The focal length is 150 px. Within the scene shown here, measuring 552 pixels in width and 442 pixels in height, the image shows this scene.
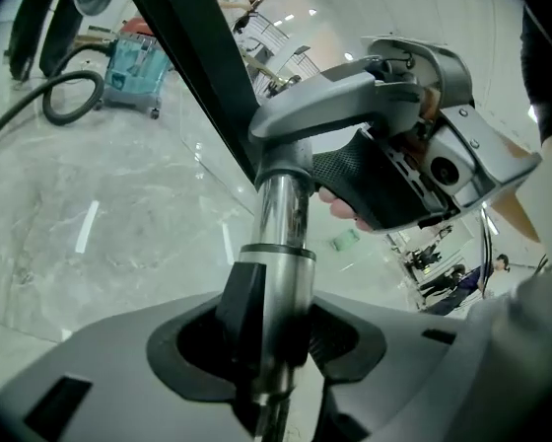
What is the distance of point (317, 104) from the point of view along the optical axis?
8.5cm

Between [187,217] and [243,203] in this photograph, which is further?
[243,203]

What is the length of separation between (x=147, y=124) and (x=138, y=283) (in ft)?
2.238

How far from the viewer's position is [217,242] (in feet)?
1.286

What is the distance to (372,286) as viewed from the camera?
37.09 inches

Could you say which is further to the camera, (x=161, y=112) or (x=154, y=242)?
(x=161, y=112)

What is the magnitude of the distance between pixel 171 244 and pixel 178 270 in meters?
0.068

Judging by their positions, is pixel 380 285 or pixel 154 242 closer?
pixel 154 242

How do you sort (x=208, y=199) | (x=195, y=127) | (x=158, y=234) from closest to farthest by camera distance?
(x=158, y=234) → (x=208, y=199) → (x=195, y=127)

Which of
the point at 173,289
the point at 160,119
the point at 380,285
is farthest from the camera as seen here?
the point at 380,285

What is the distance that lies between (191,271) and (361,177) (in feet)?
1.161

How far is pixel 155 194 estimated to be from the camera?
340mm

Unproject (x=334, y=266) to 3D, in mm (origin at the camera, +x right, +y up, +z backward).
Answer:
(308, -240, -742)

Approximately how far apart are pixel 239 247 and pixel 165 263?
20.8 cm

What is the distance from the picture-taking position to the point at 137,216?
27.5cm

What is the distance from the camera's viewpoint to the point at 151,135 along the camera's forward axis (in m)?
0.449

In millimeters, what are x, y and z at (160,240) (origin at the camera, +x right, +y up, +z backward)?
(-264, -45, -288)

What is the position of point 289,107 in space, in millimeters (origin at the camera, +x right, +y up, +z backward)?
(10, 81, -91)

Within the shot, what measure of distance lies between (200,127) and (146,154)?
509 mm

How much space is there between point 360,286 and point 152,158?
3.903ft

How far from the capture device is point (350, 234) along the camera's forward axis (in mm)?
829

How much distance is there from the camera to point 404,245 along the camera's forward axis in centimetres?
442.2

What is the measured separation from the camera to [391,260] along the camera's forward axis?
2361mm
